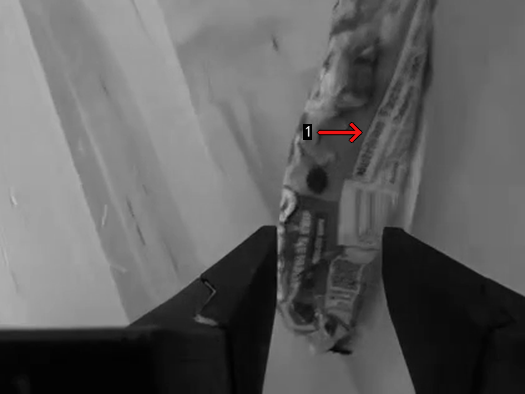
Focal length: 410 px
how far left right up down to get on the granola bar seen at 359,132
right: 1 centimetre, up: 3 centimetres

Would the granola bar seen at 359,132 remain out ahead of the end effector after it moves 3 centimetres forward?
no

